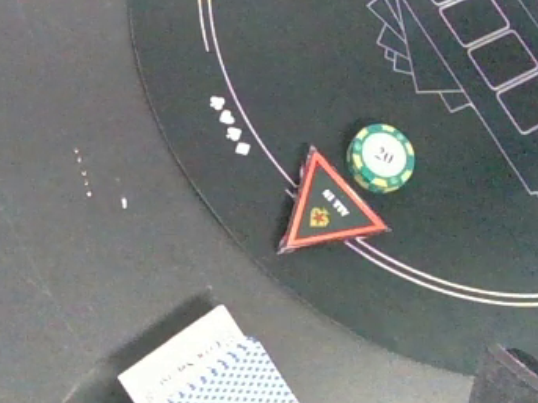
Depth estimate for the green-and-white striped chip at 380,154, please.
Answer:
approx. 37.1 cm
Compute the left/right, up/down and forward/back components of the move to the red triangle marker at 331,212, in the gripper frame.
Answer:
right: 7.9 cm; down: 10.5 cm; forward: 24.1 cm
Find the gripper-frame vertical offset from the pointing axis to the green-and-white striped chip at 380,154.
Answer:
down: 8.0 cm
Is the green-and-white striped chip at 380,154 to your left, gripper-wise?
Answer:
no
